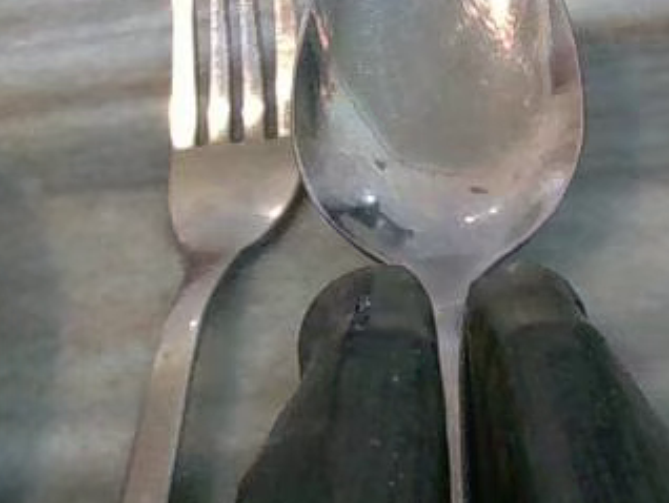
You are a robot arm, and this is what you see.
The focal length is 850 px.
the depth at the spoon seen at column 438, row 70 (cm)?
Answer: roughly 11.8 cm
the depth at pixel column 194, row 215 (cm)?
Answer: roughly 13.1 cm
the depth at pixel column 192, row 501 (cm)?
Answer: roughly 10.0 cm
the depth at pixel column 19, row 182 (cm)?
Answer: roughly 15.2 cm
the depth at pixel column 139, row 243 (cm)?
Answer: roughly 13.4 cm
